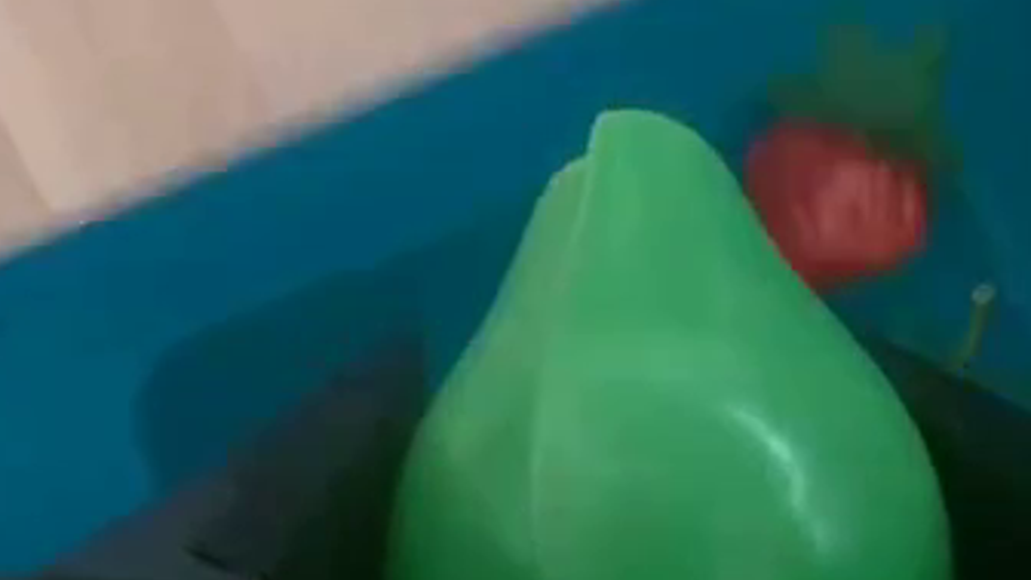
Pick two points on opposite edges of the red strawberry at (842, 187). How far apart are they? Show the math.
Physical size ~ 2.9 cm
Edges: (802, 117), (889, 269)
Apparent size = sqrt((889 - 802)**2 + (269 - 117)**2) = 175 px
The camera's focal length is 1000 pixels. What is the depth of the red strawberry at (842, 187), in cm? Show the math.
Distance from the camera = focal length * physical size / apparent size = 1000 * 2.9 / 175 = 16.6 cm
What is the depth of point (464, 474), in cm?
7.5
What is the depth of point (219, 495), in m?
0.07
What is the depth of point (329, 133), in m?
0.13
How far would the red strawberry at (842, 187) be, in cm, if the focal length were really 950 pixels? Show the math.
Distance from the camera = focal length * physical size / apparent size = 950 * 2.9 / 175 = 15.7 cm
